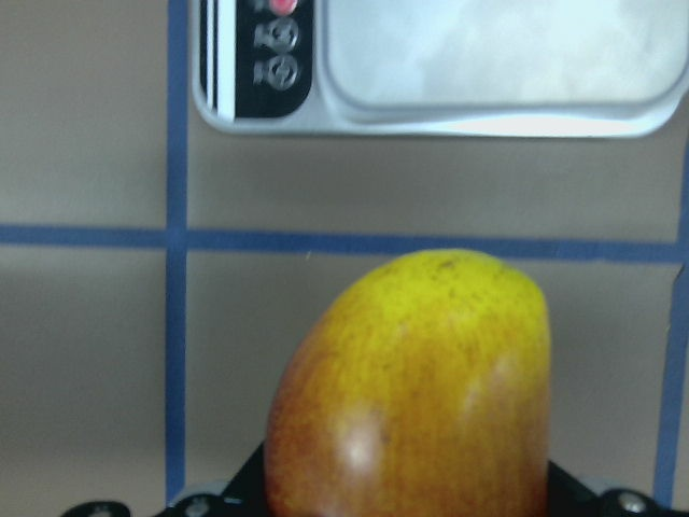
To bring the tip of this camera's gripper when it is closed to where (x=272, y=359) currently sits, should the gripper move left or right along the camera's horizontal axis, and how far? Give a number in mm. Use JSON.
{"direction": "left", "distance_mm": 48}

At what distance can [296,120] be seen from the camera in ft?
0.682

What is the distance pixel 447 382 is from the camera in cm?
10.5

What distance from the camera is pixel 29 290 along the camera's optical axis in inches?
9.50

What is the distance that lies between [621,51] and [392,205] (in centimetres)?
10.8

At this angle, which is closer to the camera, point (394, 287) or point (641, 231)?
point (394, 287)

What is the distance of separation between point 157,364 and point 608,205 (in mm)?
225

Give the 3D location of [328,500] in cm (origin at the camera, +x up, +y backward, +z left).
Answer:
(-4.9, -10.3, 0.4)

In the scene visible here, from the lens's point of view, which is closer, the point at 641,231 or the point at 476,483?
the point at 476,483

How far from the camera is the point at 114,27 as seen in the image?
23.1 cm

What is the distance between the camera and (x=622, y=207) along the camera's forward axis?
22.8 centimetres

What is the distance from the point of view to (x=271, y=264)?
0.236 metres

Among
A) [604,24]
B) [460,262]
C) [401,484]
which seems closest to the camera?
[401,484]

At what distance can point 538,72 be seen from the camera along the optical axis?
190 mm

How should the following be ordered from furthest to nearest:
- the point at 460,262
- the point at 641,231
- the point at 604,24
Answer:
the point at 641,231, the point at 604,24, the point at 460,262

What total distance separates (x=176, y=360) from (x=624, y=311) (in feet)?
0.700

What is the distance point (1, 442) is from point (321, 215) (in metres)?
0.196

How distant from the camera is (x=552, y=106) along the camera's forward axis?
0.630ft

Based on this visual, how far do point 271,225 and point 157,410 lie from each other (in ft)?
0.351

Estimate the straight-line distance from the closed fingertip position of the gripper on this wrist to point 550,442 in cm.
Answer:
11.8

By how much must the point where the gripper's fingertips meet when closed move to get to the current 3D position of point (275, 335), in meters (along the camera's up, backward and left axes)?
(0.022, -0.078, 0.047)

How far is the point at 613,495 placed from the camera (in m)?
0.103

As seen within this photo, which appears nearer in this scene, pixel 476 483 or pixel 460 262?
pixel 476 483

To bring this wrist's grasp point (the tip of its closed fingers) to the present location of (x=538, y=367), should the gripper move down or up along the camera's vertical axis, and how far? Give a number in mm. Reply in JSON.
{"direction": "up", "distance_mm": 31}

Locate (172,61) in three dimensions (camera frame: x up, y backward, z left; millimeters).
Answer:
(92, -231, 81)

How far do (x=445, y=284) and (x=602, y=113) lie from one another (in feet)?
0.402

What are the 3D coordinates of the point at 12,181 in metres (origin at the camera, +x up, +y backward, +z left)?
(0.038, -0.238, 0.160)
